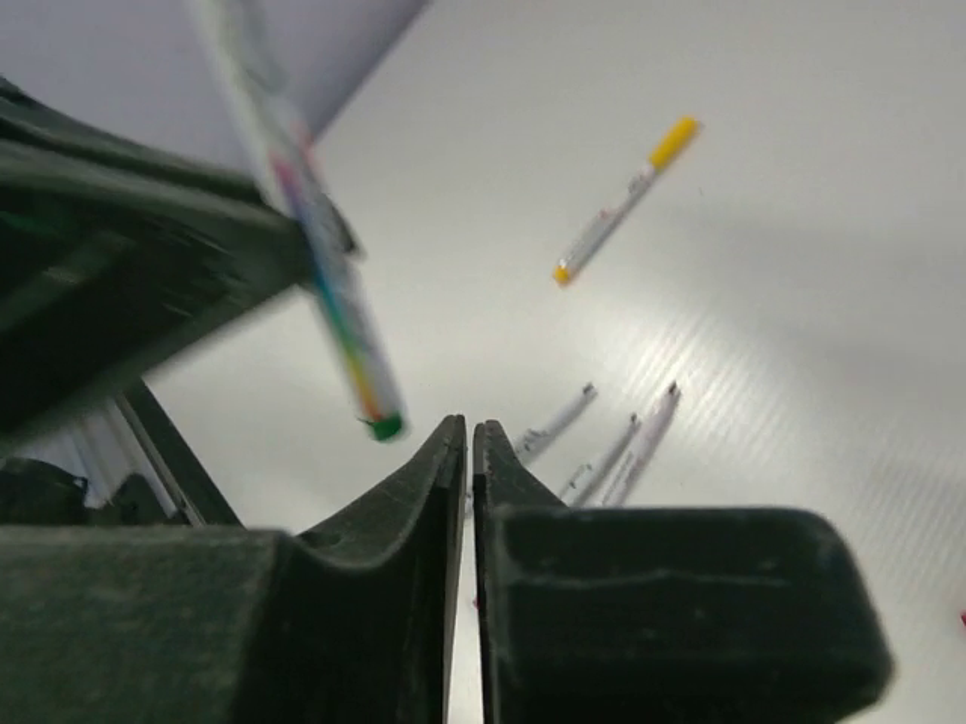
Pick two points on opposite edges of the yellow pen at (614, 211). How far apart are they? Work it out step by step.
Actual size: about 14.3 cm
Edge pixels: (557, 280), (693, 119)
Apparent size = sqrt((693 - 557)^2 + (280 - 119)^2) = 211 px
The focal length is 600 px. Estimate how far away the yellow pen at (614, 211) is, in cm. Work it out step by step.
Distance from the camera = focal length * actual size / apparent size = 600 * 14.3 / 211 = 40.7 cm
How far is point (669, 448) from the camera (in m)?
0.30
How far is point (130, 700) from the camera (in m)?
0.03
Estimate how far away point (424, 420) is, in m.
0.40
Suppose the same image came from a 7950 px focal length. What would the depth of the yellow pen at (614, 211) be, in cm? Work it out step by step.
Distance from the camera = focal length * actual size / apparent size = 7950 * 14.3 / 211 = 538.8 cm
